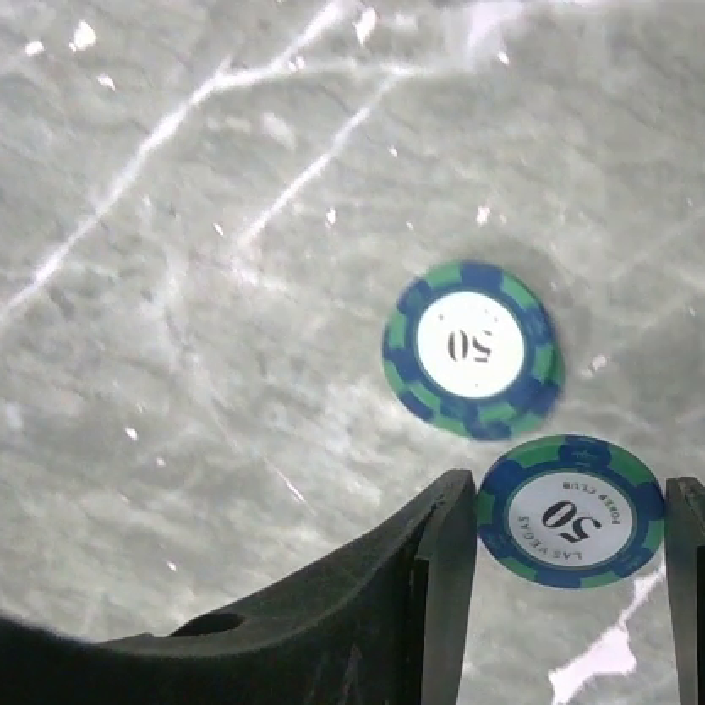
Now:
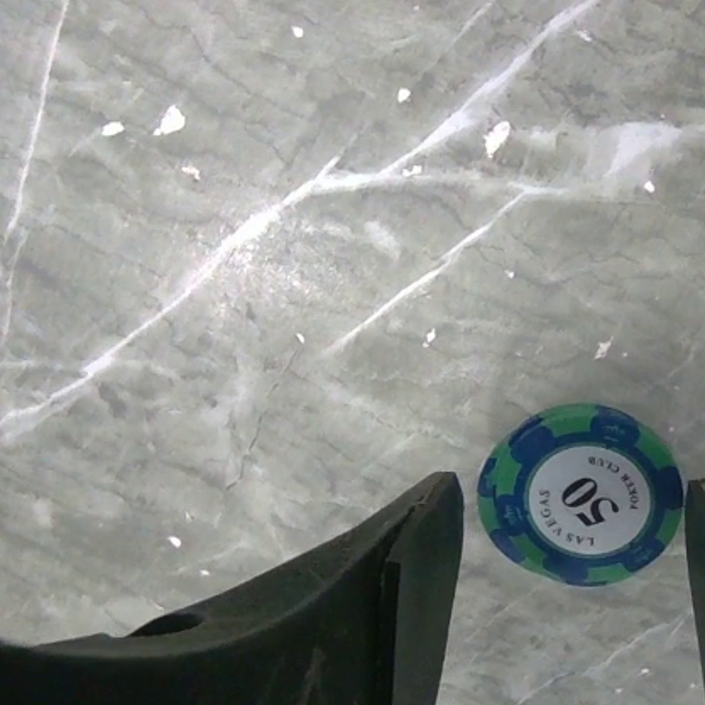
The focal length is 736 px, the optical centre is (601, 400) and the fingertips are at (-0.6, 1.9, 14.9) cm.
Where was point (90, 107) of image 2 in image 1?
[13, 29]
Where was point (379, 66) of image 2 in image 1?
out of view
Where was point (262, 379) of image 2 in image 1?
[190, 271]
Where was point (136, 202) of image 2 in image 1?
[62, 114]
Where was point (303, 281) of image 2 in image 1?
[215, 175]
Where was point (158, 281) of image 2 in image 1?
[90, 187]
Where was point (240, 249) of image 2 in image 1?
[157, 150]
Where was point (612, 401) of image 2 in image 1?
[498, 264]
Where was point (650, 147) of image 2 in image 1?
[499, 22]
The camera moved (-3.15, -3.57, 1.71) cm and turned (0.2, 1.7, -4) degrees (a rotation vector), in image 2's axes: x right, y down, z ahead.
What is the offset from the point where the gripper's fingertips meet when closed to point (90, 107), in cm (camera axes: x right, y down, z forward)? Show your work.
Same point in image 1: (13, 29)
Lens distortion: small
Corrected for the turn = (13, 29) rotated by (-0.2, -1.7, 4) degrees = (6, -18)
Shift in y = -18 - 107 = -125 px
Pixels from centre = -18 - 400 = -418 px
Depth = (focal length · move down - pixels from centre · move ahead) / shift = (736 · (-3.57) - (-418) · 1.71) / (-125) = (-2627.52 - (-714.78)) / (-125) = -1912.74 / (-125) = 15.3 cm
Right of the camera ≈ -10.8 cm
Down from the camera ≈ -6.2 cm
Offset = (right, down, depth) - fingertips = (-10.8, -6.2, 15.3) - (-0.6, 1.9, 14.9) = (-10.2, -8.1, 0.4) cm
Between the fingers? no
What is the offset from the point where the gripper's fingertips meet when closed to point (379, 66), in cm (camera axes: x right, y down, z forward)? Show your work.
Same point in image 1: out of view, so can't triangulate
Depth ≈ 14.3 cm
Right of the camera = (x - centre x) · depth / focal length = (379 - 601) · 14.3 / 736 = -4.3 cm
Down from the camera = (y - centre y) · depth / focal length = (66 - 400) · 14.3 / 736 = -6.5 cm
Offset = (right, down, depth) - fingertips = (-4.3, -6.5, 14.3) - (-0.6, 1.9, 14.9) = (-3.7, -8.4, -0.6) cm
Between the fingers? no
